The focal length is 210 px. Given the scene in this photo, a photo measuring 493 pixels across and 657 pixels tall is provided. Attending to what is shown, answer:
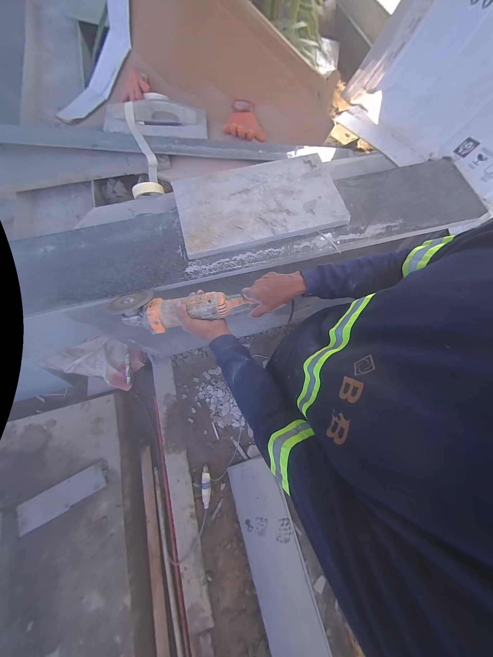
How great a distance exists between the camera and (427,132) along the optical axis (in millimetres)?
637

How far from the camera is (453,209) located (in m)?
0.547

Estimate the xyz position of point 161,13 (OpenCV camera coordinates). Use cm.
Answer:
(-22.0, -82.0, 53.9)

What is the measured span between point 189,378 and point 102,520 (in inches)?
34.27

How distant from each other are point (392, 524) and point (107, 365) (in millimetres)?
1463

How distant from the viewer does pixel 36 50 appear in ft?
2.781

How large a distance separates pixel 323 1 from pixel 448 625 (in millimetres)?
1733

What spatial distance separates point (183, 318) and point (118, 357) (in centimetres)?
108.9

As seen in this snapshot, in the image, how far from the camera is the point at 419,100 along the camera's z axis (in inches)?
25.57

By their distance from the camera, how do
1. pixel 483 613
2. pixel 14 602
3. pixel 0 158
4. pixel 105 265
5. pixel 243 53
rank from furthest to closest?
pixel 14 602 > pixel 243 53 > pixel 0 158 > pixel 105 265 > pixel 483 613

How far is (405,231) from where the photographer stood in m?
0.540

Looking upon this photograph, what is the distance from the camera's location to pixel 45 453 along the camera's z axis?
48.19 inches

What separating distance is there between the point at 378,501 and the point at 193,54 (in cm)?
109.0

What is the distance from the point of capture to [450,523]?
11.2 cm

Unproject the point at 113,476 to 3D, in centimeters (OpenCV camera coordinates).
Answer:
(-78.2, 86.8, 121.4)

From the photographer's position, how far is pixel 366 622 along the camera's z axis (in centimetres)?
12.2

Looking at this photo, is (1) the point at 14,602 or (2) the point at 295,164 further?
(1) the point at 14,602

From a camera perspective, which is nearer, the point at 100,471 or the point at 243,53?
the point at 243,53

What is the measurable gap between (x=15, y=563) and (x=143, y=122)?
197.9cm

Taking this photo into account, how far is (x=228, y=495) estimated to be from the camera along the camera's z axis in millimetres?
1201

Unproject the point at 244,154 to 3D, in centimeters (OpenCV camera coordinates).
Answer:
(-0.7, -54.5, 65.0)

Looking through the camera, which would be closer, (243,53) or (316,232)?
(316,232)

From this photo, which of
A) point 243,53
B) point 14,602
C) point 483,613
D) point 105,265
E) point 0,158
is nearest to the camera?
point 483,613
